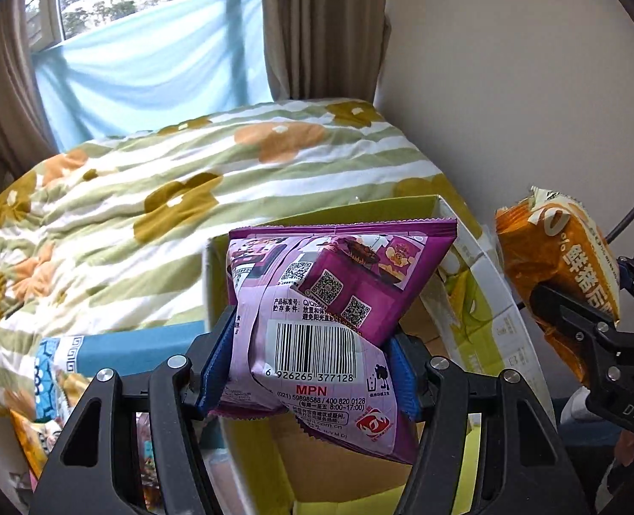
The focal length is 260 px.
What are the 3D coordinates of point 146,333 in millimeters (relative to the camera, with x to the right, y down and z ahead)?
(-234, 109, 297)

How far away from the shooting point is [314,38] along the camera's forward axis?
2.825ft

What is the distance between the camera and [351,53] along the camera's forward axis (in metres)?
0.953

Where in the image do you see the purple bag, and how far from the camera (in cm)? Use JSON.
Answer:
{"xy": [331, 308], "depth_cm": 9.1}

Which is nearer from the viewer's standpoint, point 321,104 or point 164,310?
point 164,310

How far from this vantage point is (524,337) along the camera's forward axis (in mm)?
175

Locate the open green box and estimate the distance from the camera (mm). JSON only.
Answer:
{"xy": [476, 321], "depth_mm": 234}

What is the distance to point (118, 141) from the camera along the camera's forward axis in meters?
0.830

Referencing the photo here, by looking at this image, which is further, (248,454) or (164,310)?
(164,310)

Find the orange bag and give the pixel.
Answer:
[561, 257]

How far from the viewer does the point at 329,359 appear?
8.0 centimetres

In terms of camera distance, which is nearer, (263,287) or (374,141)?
(263,287)

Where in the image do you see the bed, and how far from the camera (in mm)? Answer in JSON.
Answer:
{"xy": [182, 176], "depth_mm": 679}

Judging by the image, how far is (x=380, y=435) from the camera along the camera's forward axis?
7.6 centimetres

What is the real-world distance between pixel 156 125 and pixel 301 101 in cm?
74.9

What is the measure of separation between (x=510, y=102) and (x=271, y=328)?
0.843 meters

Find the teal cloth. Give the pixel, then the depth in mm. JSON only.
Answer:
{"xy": [110, 351], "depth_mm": 261}

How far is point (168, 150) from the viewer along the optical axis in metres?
0.744

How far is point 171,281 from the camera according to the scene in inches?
19.67

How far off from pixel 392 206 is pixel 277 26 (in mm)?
1029

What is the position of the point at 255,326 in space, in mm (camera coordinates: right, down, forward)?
(-21, 24, 85)

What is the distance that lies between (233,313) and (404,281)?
68 mm
